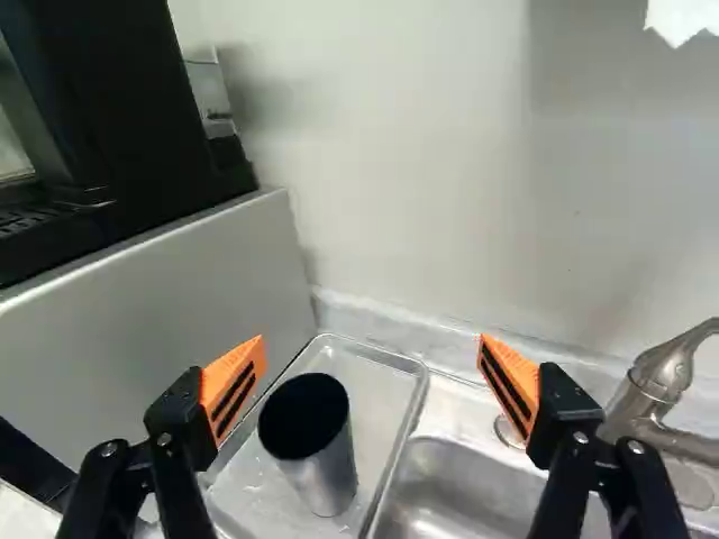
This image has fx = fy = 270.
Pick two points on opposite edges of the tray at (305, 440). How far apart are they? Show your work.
Physical span ≈ 23.5 cm
Opposite edges: (247, 414), (389, 479)
Span in the image = √((389 − 247)² + (479 − 414)²) = 156 px
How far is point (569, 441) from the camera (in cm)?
10.1
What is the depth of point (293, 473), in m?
0.239
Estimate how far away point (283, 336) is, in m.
0.459
